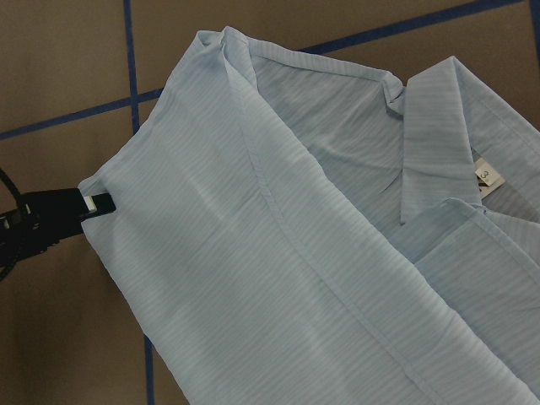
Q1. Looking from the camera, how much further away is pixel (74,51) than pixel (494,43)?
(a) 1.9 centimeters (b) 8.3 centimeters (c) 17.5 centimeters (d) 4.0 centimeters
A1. c

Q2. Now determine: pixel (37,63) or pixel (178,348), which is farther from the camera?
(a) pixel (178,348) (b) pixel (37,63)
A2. b

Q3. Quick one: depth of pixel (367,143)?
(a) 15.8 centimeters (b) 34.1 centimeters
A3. b

